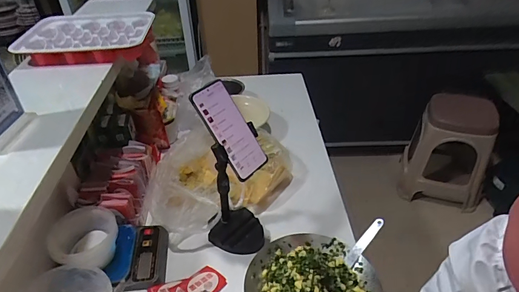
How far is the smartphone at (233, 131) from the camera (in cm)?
58.3
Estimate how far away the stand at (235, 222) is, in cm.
66.5
